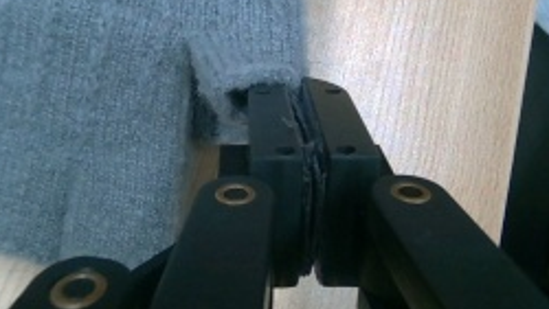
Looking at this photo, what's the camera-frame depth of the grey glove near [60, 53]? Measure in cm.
11.7 cm
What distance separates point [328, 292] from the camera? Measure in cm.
14.1 cm
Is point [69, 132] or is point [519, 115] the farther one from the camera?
point [519, 115]
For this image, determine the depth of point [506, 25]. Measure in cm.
16.3 cm
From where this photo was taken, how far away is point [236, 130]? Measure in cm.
12.3 cm
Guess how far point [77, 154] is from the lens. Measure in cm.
11.5 cm
